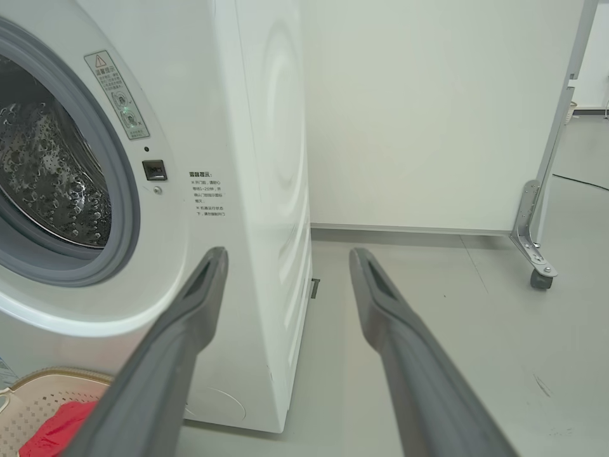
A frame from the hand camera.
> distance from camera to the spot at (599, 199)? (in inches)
50.1 inches
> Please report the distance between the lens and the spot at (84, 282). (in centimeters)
38.8 centimeters
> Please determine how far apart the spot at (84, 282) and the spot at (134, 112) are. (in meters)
0.252 meters
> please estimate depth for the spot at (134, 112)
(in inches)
11.1 inches
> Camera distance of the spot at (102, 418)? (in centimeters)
5.0 centimeters
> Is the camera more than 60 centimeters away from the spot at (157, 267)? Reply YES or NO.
NO
